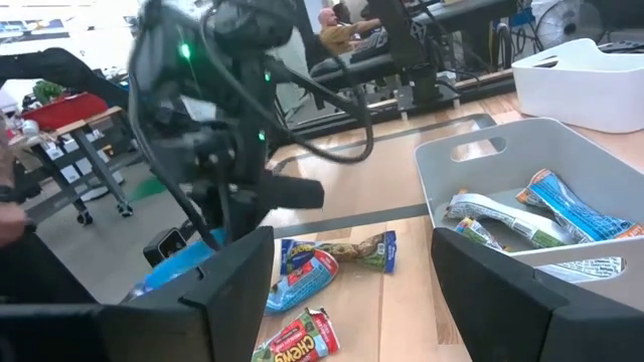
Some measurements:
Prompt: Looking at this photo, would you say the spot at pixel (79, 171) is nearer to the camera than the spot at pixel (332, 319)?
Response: no

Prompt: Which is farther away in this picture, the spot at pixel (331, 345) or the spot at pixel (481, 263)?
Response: the spot at pixel (331, 345)

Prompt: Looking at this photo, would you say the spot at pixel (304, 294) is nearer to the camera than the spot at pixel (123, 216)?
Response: yes

